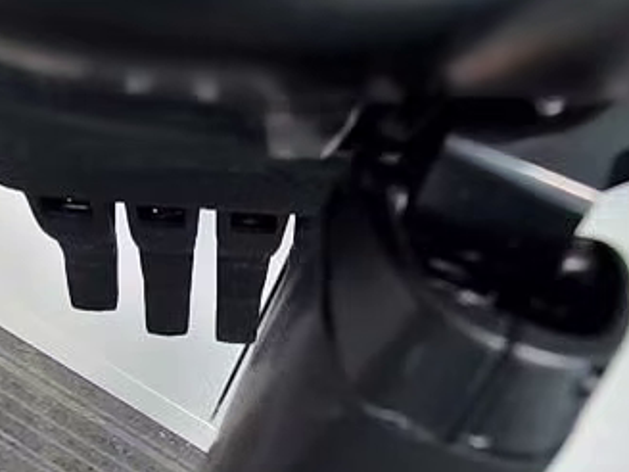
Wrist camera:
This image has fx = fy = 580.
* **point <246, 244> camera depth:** 0.115 m
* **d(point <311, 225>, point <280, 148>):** 0.009 m
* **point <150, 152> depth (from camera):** 0.066 m
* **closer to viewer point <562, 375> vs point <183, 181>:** point <562, 375>
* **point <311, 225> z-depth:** 0.067 m
